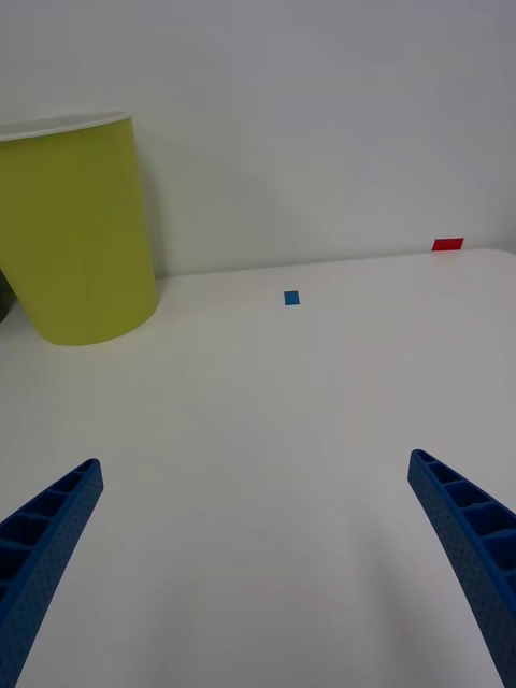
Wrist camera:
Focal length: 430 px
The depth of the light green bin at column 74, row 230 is 16.5 inches.
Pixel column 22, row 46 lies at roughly 18.8 inches from the camera.
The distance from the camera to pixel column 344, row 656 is 8.7 inches.
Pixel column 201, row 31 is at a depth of 18.7 inches.
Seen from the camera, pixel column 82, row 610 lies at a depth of 9.9 inches.
